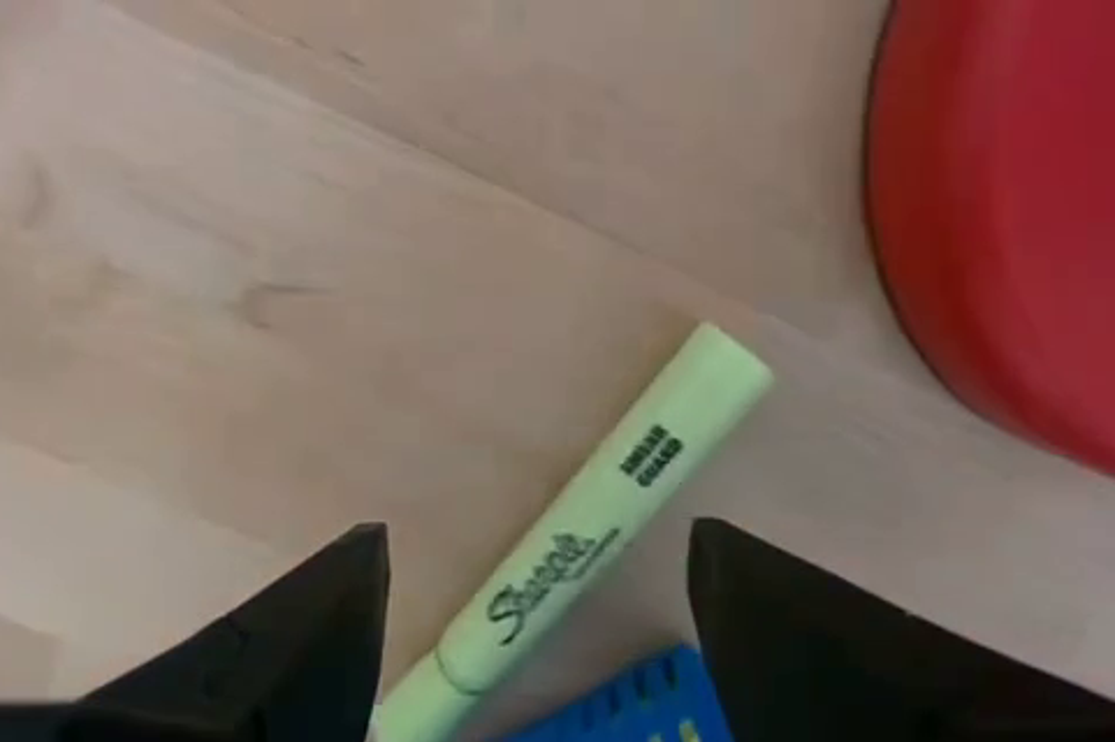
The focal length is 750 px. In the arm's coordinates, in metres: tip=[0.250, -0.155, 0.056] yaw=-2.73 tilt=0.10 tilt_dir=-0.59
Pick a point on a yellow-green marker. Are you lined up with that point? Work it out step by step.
Yellow-green marker: at (580, 557)
Where the gripper would land: (523, 456)
Offset right in the picture ≈ 0.012 m
Offset up in the picture ≈ -0.017 m
Picture right, in the arm's axes = (cos(yaw), sin(yaw)) = (cos(-2.73), sin(-2.73)) = (-0.916, -0.400)
Picture up, in the arm's axes = (-sin(yaw), cos(yaw)) = (0.400, -0.916)
Move = offset right · picture right + offset up · picture up = 0.012 · (-0.916, -0.400) + (-0.017) · (0.400, -0.916) = (-0.018, 0.011) m
Goal = tip + move = (0.250, -0.155) + (-0.018, 0.011) = (0.232, -0.144) m
Length of the move = √((-0.018)² + 0.011²) = 0.021 m
Lined up (within 0.02 m)? 0.021 ≥ 0.02, so no
